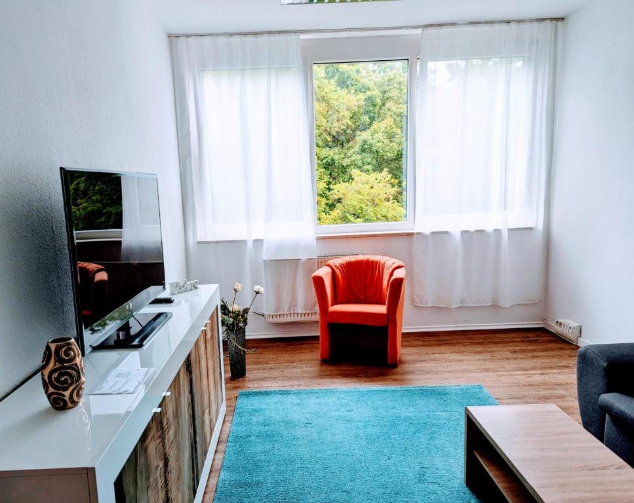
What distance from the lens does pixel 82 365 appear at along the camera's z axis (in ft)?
4.04

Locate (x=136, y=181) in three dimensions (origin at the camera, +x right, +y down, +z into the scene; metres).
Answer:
(-0.83, -0.32, 2.04)

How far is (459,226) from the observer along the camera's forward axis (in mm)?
3922

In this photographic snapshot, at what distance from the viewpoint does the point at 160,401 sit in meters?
1.41

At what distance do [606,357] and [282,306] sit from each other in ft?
8.27

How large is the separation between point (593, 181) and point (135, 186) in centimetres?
327

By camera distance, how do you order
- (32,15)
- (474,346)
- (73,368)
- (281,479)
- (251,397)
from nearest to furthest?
(73,368)
(32,15)
(281,479)
(251,397)
(474,346)

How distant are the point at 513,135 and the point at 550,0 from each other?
1.02 meters

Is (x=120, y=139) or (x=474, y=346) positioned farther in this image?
(x=474, y=346)

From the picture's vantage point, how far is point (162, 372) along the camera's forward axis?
147 cm

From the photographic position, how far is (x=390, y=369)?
331 centimetres

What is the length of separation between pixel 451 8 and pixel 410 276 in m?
2.22

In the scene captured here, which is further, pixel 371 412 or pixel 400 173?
pixel 400 173

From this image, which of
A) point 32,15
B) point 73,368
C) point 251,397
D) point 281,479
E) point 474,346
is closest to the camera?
point 73,368

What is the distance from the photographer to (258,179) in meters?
3.82

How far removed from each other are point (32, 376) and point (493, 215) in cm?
363

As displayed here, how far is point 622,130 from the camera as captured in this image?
3068 millimetres

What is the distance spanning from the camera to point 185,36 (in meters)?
3.67

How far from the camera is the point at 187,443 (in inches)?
68.4

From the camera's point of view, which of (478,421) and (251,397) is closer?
(478,421)

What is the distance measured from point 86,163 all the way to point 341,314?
2030mm

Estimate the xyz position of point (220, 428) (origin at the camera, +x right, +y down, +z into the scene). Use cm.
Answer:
(-55, 101, 253)

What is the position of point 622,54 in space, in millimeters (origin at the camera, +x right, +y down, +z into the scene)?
(2113, -1363, 3061)
